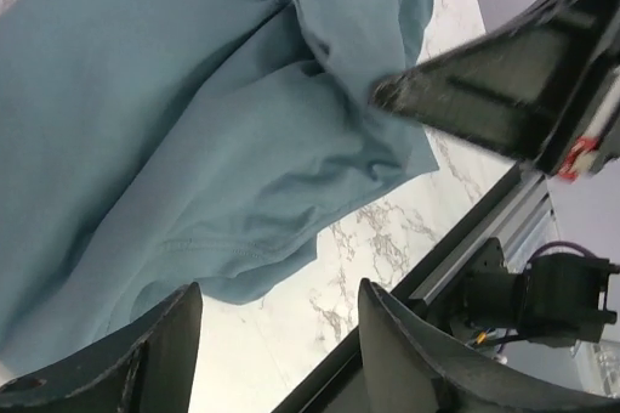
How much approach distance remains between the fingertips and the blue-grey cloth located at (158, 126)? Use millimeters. 143
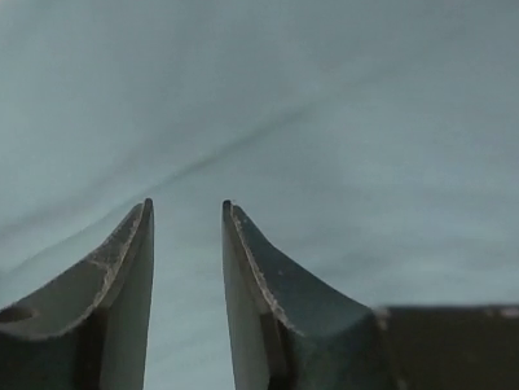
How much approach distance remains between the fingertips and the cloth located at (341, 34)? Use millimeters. 116
